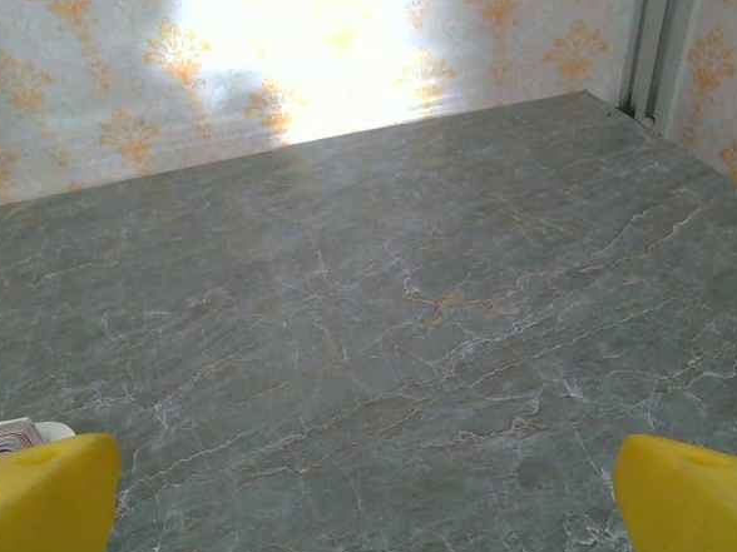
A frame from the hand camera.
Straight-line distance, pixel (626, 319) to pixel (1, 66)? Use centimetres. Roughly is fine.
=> Around 52 centimetres
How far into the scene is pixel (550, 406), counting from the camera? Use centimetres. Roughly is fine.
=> Around 20 centimetres
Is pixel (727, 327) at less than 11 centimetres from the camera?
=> No
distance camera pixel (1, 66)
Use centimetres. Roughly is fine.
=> Around 42 centimetres
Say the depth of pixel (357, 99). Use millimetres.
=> Around 463 millimetres
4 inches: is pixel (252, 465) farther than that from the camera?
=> Yes
